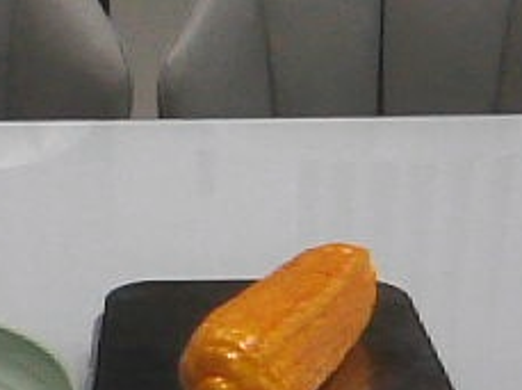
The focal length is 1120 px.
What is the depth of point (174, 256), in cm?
67.6
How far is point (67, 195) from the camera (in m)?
0.78
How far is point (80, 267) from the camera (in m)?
0.66
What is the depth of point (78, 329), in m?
0.58
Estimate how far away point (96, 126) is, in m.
1.13
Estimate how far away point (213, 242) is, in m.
0.70
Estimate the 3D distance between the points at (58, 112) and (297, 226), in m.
0.49
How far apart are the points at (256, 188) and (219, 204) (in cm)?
4.6
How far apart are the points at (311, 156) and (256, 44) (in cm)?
36.2
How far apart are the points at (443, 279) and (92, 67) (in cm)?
59.8
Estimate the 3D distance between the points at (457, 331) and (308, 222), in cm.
18.5
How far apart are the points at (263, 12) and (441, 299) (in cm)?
67.2
